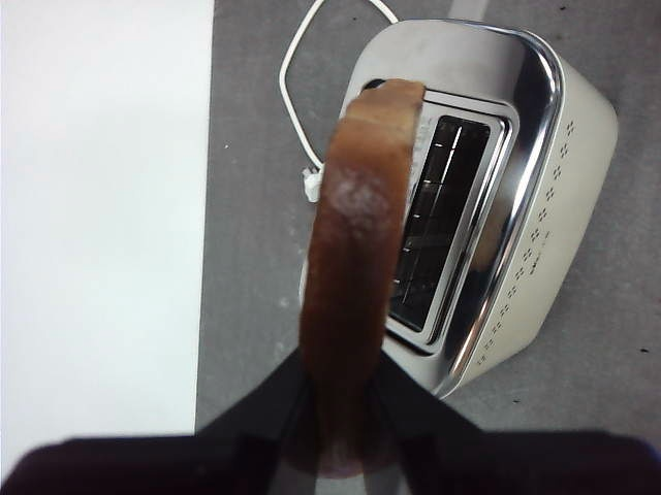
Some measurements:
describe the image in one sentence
A wrist or gripper camera looks down at a piece of brown bread held in front of a cream and silver appliance on a gray surface, with a plain white area on the left.
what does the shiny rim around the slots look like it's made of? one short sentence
It looks like polished metal.
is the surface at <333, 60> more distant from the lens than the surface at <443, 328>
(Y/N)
Y.
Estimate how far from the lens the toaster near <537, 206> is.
About 11.1 inches.
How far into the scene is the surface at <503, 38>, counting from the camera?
About 10.7 inches.
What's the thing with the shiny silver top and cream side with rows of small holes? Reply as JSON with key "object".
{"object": "toaster"}
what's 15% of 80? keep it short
It's 12
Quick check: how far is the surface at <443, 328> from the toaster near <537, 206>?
About 3.7 inches.
